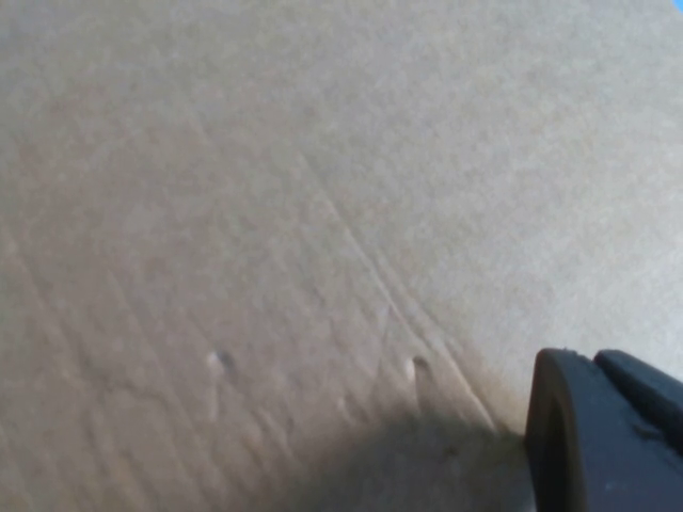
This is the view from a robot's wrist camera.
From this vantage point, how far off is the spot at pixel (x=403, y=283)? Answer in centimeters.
10.9 cm.
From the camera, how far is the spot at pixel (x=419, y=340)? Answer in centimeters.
10.5 cm.
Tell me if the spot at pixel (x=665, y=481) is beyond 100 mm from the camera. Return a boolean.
False
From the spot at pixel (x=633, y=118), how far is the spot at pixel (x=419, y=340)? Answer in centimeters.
8.1 cm.
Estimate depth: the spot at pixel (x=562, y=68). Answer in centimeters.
14.7 cm.
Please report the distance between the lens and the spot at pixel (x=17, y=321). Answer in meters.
0.087 m.
